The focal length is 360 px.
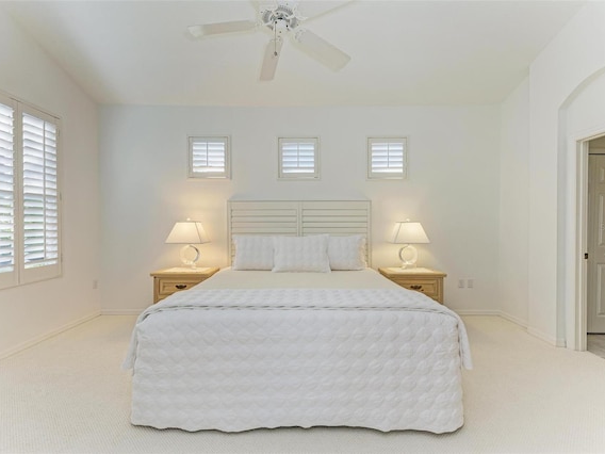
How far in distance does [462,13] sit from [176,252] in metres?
4.08

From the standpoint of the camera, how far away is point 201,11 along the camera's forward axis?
322 centimetres

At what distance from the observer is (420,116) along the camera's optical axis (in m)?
4.66

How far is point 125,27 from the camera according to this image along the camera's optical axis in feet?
11.1

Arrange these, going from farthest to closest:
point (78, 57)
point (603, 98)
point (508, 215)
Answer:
1. point (508, 215)
2. point (78, 57)
3. point (603, 98)

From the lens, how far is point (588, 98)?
3311mm

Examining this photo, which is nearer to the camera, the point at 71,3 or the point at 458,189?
the point at 71,3

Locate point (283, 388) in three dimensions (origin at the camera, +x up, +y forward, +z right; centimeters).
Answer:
(-94, 207, -11)

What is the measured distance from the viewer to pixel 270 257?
13.2 ft

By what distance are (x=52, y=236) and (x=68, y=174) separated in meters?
0.76

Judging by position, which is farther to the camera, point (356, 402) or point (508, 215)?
point (508, 215)

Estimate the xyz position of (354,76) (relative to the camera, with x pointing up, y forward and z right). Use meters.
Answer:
(1.72, 4.08, 0.59)

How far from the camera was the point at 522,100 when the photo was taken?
4.23m

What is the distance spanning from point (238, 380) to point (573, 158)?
11.9 feet

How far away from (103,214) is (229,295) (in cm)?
306

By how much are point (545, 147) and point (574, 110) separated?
0.42 m

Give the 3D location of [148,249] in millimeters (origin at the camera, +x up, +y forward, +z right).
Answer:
(-298, 4598, -2003)

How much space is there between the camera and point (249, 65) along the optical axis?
391cm

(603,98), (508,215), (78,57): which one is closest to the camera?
(603,98)

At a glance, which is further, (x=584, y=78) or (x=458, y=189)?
(x=458, y=189)

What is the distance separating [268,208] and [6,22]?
122 inches

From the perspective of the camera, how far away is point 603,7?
3022 mm

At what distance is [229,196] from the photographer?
4615 mm
